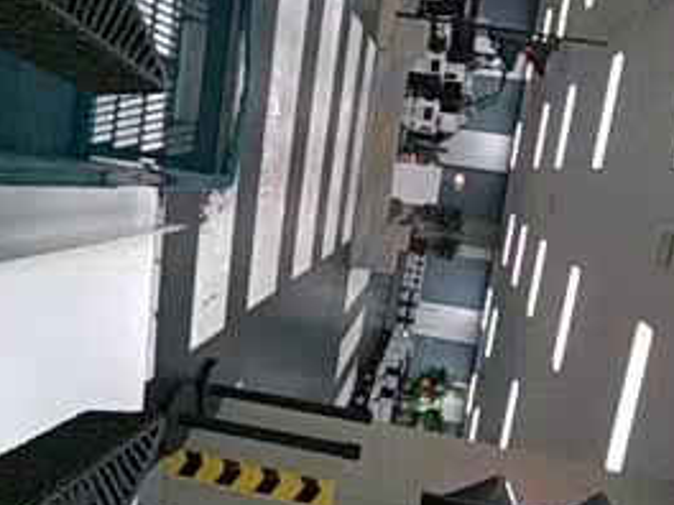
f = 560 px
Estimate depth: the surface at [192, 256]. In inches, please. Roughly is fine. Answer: Approximately 102 in.
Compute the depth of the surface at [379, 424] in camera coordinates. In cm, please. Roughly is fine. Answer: It's roughly 320 cm from the lens.
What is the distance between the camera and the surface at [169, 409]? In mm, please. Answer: 2538 mm or so.
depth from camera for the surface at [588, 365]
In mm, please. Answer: It's 5195 mm away.
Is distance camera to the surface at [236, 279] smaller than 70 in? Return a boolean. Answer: False
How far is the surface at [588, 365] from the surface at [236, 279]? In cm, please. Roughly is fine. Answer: The distance is about 375 cm.
